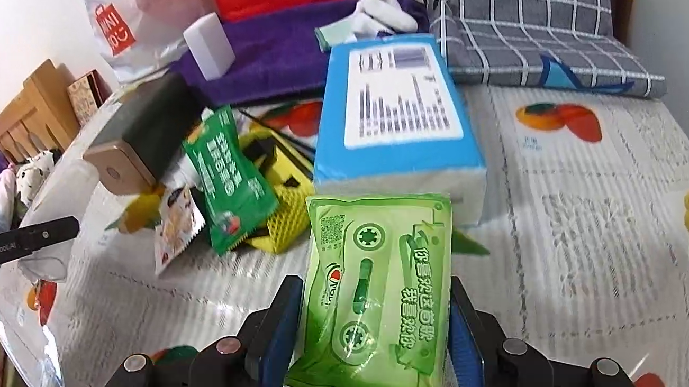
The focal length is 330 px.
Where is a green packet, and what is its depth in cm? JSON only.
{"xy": [372, 331], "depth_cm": 9.5}
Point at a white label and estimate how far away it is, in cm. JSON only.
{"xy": [398, 97], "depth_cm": 19.1}
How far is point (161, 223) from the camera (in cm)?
23.5
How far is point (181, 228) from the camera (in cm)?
20.1
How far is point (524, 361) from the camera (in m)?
0.069
